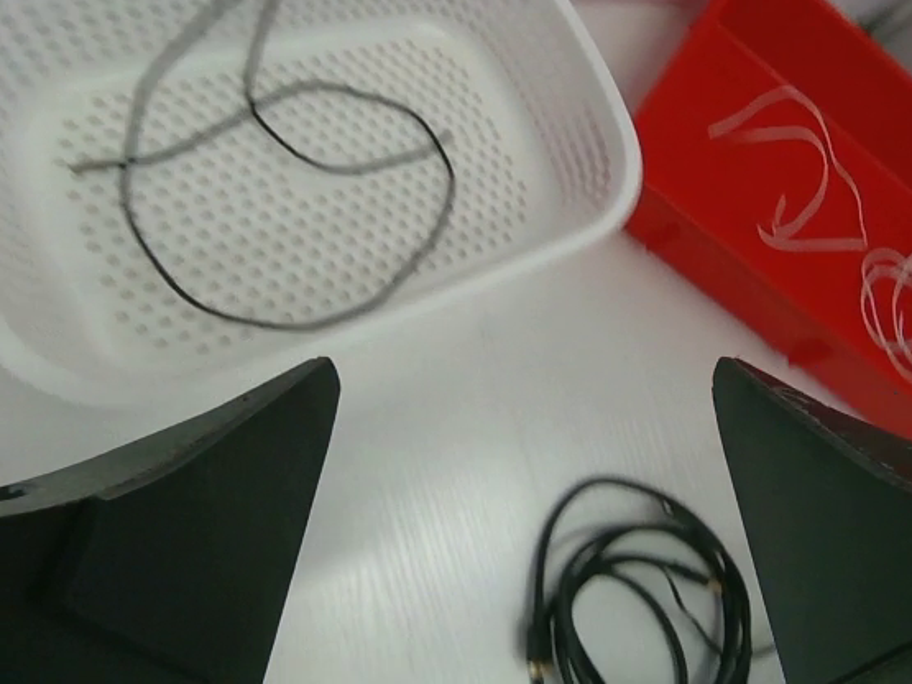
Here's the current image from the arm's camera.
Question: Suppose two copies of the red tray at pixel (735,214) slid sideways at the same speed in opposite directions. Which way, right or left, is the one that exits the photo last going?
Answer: Left

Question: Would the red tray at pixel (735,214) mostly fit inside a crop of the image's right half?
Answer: Yes

